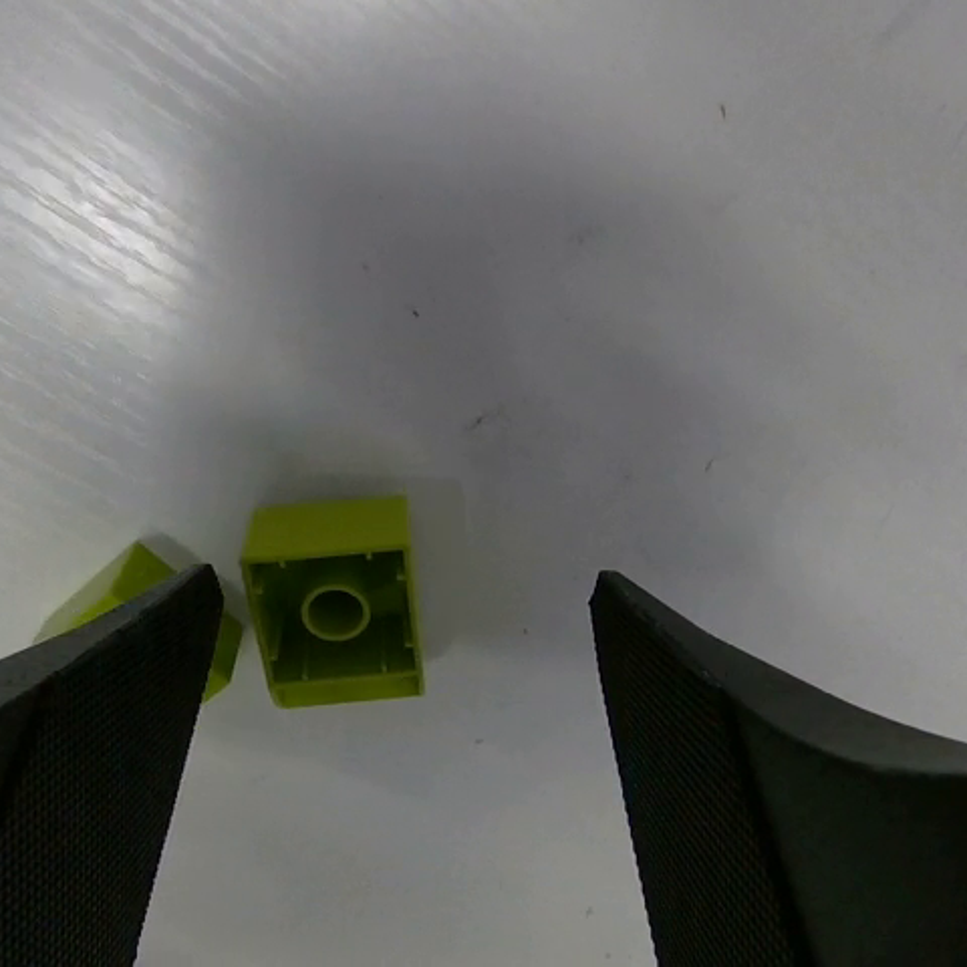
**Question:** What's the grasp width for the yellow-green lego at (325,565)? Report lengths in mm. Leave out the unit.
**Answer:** 32

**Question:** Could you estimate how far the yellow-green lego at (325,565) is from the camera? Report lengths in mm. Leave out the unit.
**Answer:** 153

